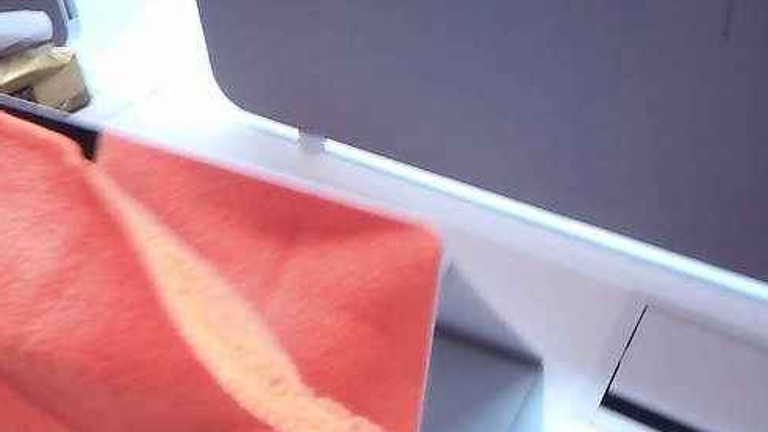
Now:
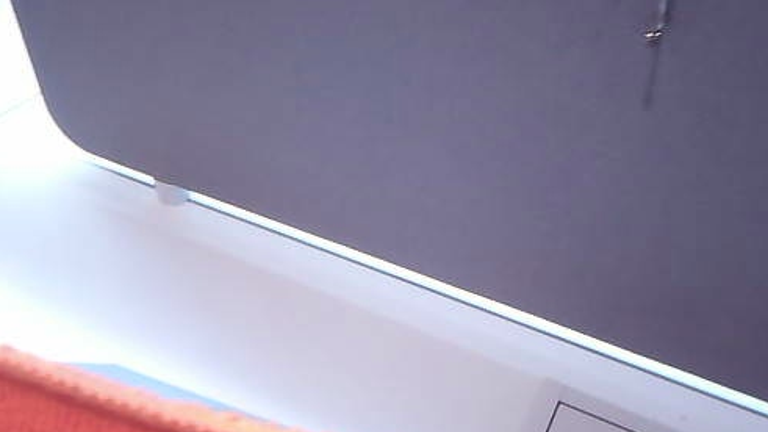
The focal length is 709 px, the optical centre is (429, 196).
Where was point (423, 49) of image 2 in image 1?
[536, 2]
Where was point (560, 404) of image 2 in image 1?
[647, 309]
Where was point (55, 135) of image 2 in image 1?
[217, 97]
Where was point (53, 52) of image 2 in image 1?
[224, 24]
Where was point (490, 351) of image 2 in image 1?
[585, 268]
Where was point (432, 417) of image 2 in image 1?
[537, 313]
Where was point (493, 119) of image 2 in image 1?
[594, 59]
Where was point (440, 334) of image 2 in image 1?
[542, 254]
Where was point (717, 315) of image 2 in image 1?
out of view
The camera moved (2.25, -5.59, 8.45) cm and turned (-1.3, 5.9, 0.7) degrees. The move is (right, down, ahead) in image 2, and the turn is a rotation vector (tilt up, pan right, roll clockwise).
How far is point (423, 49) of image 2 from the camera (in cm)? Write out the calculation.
Match in image 1: (536, 2)
Lens distortion: small
Corrected for the turn = (536, 2) rotated by (1.3, -5.9, -0.7) degrees = (460, -14)
Parallax in y = -14 - 49 = -63 px
Pixels from centre = -14 - 196 = -210 px
Depth = (focal length * move down - pixels from centre * move ahead) / parallax = (709 * (-5.59) - (-210) * 8.45) / (-63) = (-3963.31 - (-1774.5)) / (-63) = -2188.81 / (-63) = 34.7 cm
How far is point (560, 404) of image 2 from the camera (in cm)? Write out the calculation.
Match in image 1: (647, 309)
Lens distortion: small
Corrected for the turn = (647, 309) rotated by (1.3, -5.9, -0.7) degrees = (570, 288)
Parallax in y = 288 - 404 = -116 px
Pixels from centre = 288 - 196 = 92 px
Depth = (focal length * move down - pixels from centre * move ahead) / parallax = (709 * (-5.59) - 92 * 8.45) / (-116) = (-3963.31 - 777.4) / (-116) = -4740.71 / (-116) = 40.9 cm
